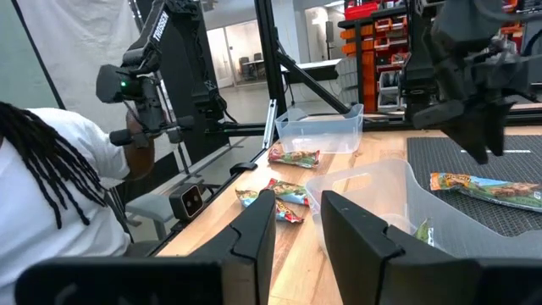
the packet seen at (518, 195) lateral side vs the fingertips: right
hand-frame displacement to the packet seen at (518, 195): 30.9 cm to the right, then 11.8 cm down, then 21.4 cm forward
